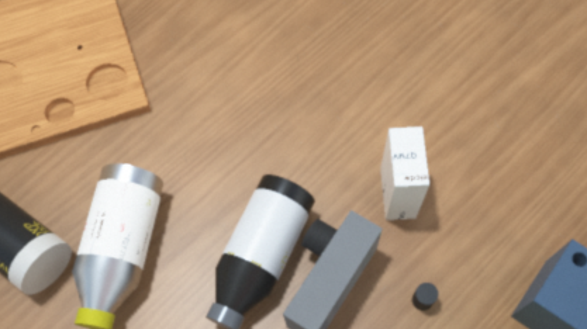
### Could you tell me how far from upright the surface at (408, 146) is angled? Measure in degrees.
90

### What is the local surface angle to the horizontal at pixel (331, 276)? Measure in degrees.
0

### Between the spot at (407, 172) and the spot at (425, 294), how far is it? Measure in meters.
0.107

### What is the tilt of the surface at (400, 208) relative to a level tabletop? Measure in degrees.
90

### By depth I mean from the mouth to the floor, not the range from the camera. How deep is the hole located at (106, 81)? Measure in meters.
0.007

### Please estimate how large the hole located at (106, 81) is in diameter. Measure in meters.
0.041

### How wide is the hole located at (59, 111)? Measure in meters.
0.029

